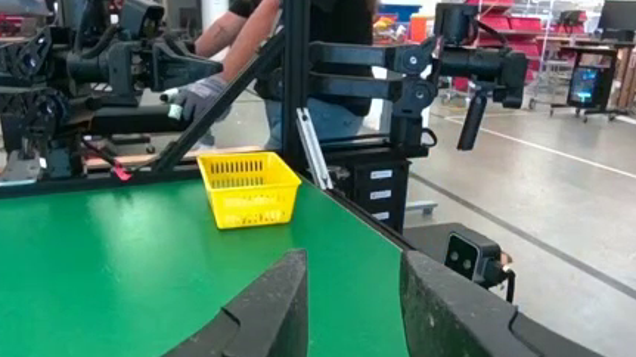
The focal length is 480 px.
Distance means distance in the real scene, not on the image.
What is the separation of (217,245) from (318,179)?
279mm

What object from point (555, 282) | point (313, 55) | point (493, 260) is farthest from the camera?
point (555, 282)

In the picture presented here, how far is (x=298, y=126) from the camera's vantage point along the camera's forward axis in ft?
2.775

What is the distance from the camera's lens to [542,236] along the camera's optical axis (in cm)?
267.0

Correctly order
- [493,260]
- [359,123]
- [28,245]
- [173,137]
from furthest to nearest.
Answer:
[173,137], [359,123], [28,245], [493,260]

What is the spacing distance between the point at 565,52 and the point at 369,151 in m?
4.654

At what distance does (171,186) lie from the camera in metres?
0.734

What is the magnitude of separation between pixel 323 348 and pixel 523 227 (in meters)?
2.685

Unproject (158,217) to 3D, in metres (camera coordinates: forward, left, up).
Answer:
(0.622, 0.209, -0.051)

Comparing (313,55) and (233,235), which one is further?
(313,55)

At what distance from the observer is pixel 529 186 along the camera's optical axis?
11.302 ft

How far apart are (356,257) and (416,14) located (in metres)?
2.581

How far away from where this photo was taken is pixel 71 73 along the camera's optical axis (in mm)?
626

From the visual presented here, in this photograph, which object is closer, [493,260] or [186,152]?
[493,260]

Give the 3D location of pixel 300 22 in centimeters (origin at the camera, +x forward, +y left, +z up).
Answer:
(79.8, 3.0, 25.8)

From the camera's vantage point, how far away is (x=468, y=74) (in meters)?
0.864

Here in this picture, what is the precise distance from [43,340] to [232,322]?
0.376 metres

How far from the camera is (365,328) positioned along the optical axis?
39.2 cm

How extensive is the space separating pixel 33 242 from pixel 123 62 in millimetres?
231

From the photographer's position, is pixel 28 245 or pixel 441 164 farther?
pixel 441 164

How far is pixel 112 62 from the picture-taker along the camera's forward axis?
555 mm

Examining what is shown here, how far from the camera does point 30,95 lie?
63.7cm

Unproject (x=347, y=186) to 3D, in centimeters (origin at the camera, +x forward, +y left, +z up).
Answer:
(93.2, -5.7, -1.6)
